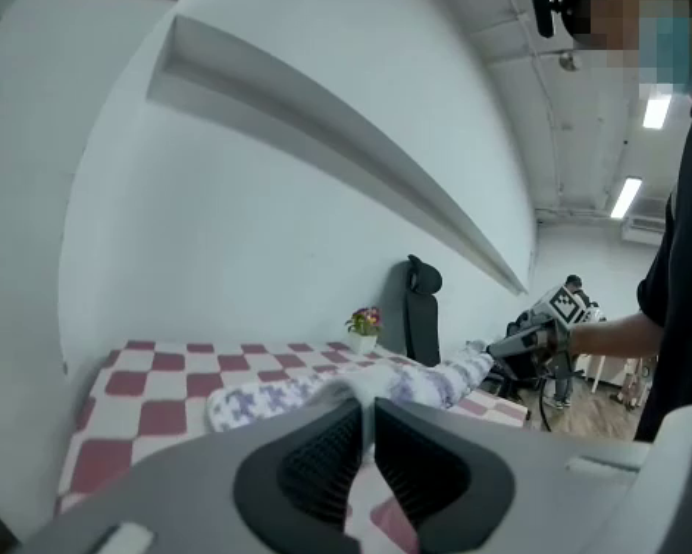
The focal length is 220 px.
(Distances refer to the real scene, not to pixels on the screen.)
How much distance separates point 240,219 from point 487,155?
1724 mm

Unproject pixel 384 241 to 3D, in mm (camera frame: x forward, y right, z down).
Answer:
(950, 165, -156)

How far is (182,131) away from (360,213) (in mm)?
635

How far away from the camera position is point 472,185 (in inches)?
46.52

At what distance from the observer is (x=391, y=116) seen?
676 mm

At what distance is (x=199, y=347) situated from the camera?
1.556 feet

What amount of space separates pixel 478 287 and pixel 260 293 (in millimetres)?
1882

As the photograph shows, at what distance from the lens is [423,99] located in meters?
0.791

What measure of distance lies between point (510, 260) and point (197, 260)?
2.715 m

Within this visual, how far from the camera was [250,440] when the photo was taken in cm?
6.4

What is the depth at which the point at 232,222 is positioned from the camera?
564mm

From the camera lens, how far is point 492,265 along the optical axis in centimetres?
207.7

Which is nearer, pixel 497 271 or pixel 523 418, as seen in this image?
pixel 523 418

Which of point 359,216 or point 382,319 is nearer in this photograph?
point 359,216

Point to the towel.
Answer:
(334, 393)

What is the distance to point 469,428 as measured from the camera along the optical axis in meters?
0.064

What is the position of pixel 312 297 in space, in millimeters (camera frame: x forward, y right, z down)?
(751, -116, 70)

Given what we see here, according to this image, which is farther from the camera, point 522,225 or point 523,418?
point 522,225
